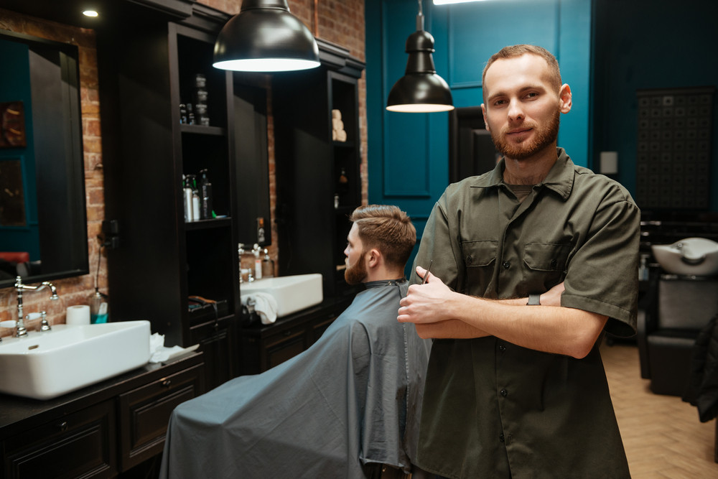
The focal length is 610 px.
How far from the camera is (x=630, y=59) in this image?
6445 millimetres

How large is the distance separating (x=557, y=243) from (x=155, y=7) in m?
2.19

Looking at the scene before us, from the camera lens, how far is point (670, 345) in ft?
14.8

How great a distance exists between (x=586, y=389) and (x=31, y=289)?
2454mm

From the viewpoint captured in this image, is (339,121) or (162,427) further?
(339,121)

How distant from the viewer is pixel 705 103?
19.8 feet

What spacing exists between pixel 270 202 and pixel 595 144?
3.49 metres

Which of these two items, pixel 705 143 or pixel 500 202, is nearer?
pixel 500 202

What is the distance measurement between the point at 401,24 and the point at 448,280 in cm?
488

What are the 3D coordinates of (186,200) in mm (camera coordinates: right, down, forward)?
(-902, -203, 3201)

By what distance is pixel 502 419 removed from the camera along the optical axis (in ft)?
4.46

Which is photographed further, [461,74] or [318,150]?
[461,74]

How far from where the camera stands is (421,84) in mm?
3830

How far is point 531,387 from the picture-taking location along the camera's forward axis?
1343 millimetres

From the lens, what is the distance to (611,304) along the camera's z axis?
127 centimetres

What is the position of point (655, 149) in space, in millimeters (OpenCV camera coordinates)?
(2997, -916, 6199)

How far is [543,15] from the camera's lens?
17.5 ft

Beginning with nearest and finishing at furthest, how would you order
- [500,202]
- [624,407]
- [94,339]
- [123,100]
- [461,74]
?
[500,202], [94,339], [123,100], [624,407], [461,74]

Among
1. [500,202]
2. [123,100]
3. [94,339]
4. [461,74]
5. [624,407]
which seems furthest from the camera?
[461,74]

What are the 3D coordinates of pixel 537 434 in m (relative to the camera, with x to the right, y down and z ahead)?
(0.39, 0.42, 1.33)

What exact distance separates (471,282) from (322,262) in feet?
10.3

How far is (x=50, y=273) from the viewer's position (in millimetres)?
2861

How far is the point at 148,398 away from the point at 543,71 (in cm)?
216
